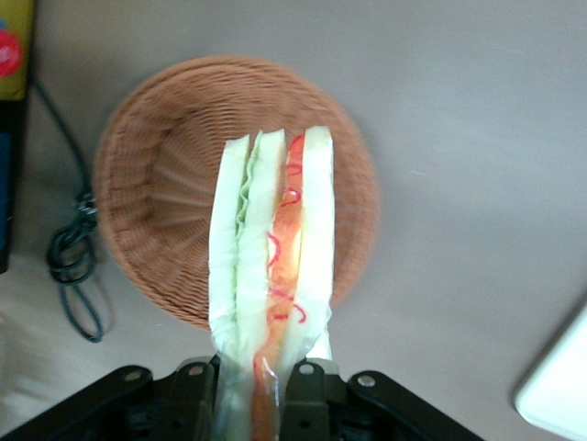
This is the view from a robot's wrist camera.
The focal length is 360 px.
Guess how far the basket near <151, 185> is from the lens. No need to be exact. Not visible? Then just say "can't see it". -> It's about 41 cm away.
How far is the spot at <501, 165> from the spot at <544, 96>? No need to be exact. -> approx 7 cm
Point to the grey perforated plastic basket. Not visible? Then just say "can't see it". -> can't see it
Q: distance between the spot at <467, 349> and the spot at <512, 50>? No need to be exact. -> Straight line: 34 cm.
